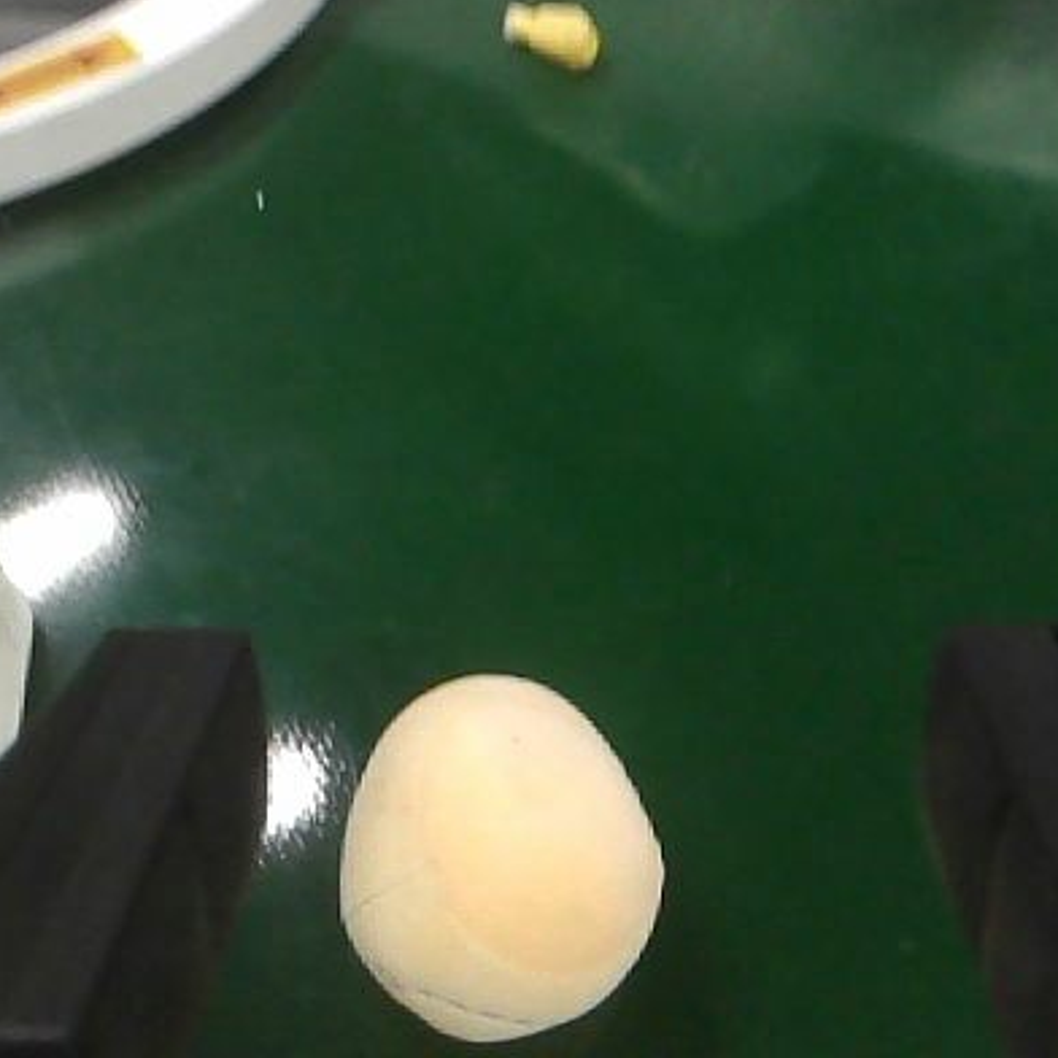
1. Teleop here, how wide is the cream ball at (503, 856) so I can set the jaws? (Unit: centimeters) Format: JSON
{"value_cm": 7.7}
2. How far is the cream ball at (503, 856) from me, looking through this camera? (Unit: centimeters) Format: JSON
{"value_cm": 29.7}
